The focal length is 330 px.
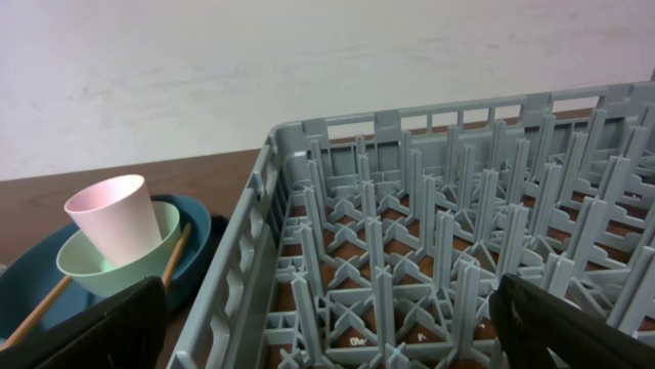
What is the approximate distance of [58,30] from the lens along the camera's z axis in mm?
524

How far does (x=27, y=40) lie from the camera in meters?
0.533

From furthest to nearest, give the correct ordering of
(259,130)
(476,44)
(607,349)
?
1. (259,130)
2. (476,44)
3. (607,349)

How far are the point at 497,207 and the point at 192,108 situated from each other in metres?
0.500

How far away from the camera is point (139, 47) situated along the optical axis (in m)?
0.534

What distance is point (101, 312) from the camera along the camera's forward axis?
0.071 meters

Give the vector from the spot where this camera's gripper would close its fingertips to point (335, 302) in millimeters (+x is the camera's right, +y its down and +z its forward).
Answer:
(9, 69, 192)

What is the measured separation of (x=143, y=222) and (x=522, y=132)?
0.444m

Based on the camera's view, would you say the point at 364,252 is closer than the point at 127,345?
No

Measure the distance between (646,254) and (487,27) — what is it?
1.406 ft

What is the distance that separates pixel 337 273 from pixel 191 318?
0.503ft

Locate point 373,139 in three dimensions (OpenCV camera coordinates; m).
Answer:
(0.063, -0.056, 0.434)

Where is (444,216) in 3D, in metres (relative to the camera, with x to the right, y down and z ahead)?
(0.090, 0.025, 0.247)

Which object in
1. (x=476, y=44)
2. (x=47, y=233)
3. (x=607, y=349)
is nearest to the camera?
(x=607, y=349)

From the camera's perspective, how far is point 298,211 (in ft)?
1.406

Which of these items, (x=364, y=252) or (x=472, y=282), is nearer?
(x=472, y=282)

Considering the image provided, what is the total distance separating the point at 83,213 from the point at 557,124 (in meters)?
0.536

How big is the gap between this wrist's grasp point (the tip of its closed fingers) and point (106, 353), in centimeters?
5.3

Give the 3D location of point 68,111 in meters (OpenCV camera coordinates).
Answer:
(-0.458, -0.128, 0.587)

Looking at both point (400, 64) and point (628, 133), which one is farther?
point (400, 64)

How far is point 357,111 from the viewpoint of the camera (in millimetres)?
579

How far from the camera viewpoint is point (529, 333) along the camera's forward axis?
8.0 cm

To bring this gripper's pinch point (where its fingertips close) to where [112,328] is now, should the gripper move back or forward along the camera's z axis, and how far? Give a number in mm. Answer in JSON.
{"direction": "back", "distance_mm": 23}

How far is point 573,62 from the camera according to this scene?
21.01 inches

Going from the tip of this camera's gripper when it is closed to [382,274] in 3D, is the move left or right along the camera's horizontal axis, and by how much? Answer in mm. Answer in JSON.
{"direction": "right", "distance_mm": 36}

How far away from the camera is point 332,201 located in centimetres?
42.6

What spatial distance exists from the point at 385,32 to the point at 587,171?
33.7 cm
